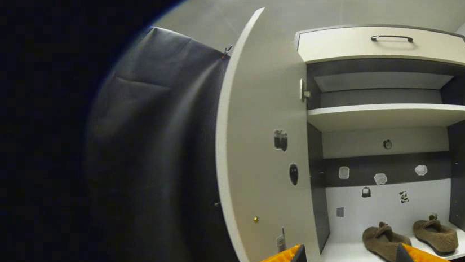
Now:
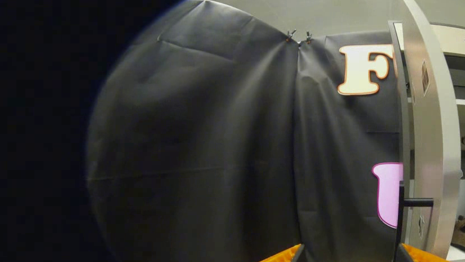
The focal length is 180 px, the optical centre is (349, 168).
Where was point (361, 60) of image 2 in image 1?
hidden
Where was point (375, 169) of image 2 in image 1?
hidden
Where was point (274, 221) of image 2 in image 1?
[213, 231]
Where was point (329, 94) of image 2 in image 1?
hidden
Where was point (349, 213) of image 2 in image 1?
hidden
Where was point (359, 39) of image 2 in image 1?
hidden
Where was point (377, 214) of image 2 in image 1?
hidden
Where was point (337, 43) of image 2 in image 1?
hidden
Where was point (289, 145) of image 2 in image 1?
hidden
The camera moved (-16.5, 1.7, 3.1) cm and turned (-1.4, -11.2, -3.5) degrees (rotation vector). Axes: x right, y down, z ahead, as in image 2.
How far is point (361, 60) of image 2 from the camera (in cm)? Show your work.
In image 1: hidden, so can't triangulate
Depth by eye ≈ 64.9 cm
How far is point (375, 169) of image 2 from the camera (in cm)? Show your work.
In image 1: hidden, so can't triangulate
Depth by eye ≈ 68.4 cm
